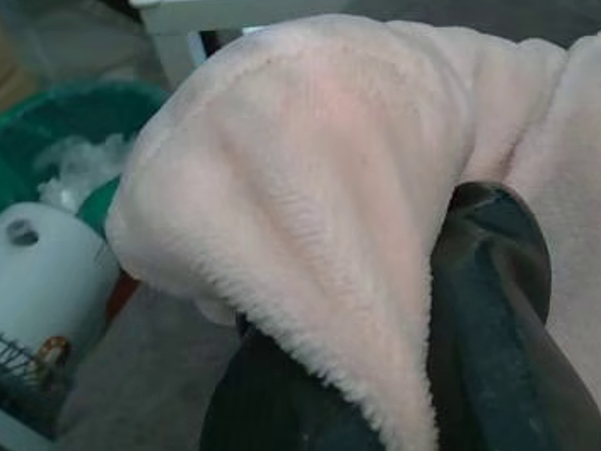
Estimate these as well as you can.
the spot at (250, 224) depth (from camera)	0.064 meters
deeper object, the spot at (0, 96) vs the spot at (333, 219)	the spot at (0, 96)
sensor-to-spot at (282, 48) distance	0.075 meters
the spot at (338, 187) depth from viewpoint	0.065 meters
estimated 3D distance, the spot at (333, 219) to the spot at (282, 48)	0.023 meters
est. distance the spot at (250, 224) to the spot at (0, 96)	1.015 meters
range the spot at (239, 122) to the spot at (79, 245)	0.510 meters
